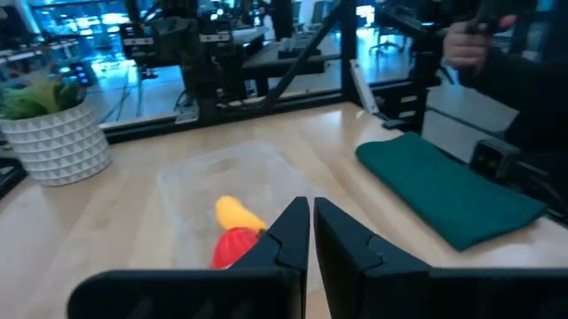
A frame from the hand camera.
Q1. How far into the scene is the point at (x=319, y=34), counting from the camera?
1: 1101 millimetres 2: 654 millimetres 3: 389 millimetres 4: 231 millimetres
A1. 2

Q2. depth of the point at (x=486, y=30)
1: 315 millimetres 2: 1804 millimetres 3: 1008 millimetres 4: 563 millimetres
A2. 4

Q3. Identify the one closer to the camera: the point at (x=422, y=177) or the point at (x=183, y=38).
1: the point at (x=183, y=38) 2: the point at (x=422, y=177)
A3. 2

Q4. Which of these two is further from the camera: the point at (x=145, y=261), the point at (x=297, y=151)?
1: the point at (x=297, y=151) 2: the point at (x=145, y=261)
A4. 1

